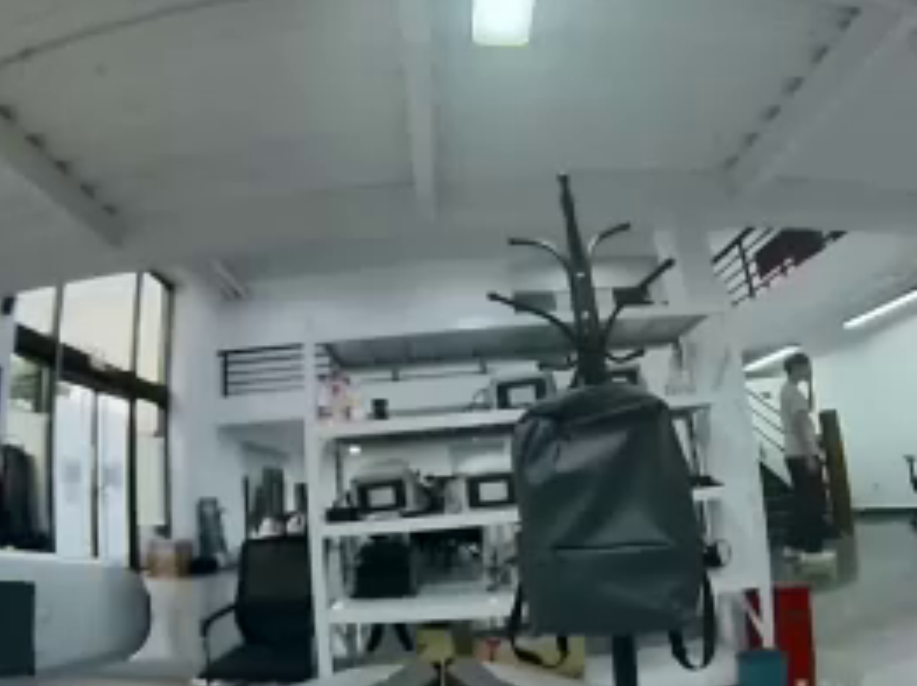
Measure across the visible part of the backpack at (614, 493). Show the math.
True size ≈ 41.1 cm
Edge pixels: (614, 383), (614, 635)
Size in the image = 635 − 383 = 252 px
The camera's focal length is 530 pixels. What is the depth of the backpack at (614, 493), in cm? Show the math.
Depth = focal length × true size / size in the image = 530 × 41.1 / 252 = 86.4 cm
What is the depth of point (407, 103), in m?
1.935
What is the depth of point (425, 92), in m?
1.873
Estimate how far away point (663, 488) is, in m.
0.791
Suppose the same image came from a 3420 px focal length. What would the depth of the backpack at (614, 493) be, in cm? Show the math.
Depth = focal length × true size / size in the image = 3420 × 41.1 / 252 = 557.8 cm
